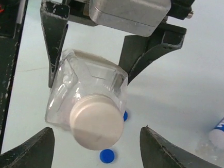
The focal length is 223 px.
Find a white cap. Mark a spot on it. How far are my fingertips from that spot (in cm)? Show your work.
Where the fingertips would meet: at (95, 131), depth ≈ 14.9 cm
White cap: at (97, 128), depth ≈ 16.3 cm
Ahead = object depth - fingertip depth = 16.3 - 14.9 = 1.4 cm
Right of the fingertips ≈ 0.1 cm
Down from the fingertips ≈ -0.1 cm
Total distance = √(ahead² + right² + down²) = √(1.4² + 0.1² + (-0.1)²) = 1.4 cm
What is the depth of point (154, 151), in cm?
10.7
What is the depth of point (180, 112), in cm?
56.6
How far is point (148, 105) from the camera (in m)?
0.544
